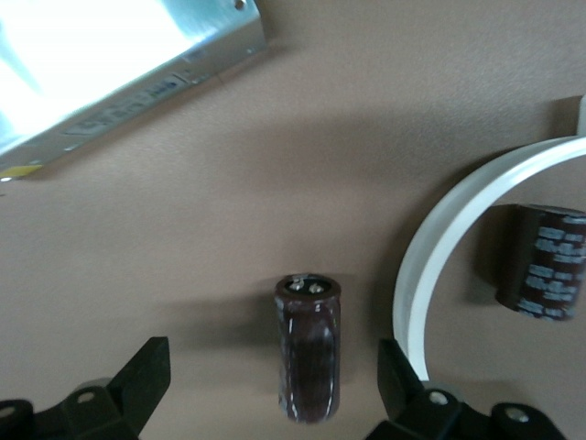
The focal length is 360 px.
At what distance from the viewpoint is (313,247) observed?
17.0cm

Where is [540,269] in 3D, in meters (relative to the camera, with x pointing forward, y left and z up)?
(0.148, -0.103, -0.019)

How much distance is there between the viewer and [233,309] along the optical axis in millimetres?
176

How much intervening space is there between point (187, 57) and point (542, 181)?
164 mm

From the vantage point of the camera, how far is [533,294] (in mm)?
151

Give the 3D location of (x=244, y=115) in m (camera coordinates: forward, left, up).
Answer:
(0.156, 0.022, 0.047)

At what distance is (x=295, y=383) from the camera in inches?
6.18

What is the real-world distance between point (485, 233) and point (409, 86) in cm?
7.9

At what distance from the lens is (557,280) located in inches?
5.77

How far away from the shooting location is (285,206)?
165mm

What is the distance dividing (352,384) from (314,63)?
0.16 metres

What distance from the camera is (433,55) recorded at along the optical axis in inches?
6.00

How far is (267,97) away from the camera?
6.09 inches

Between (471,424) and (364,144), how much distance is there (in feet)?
0.37

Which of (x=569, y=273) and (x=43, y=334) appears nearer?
(x=569, y=273)

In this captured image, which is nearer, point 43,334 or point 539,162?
point 539,162

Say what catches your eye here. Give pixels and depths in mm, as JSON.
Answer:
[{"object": "brown cylindrical capacitor", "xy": [309, 346], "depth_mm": 152}]

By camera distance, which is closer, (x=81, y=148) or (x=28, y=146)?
(x=28, y=146)
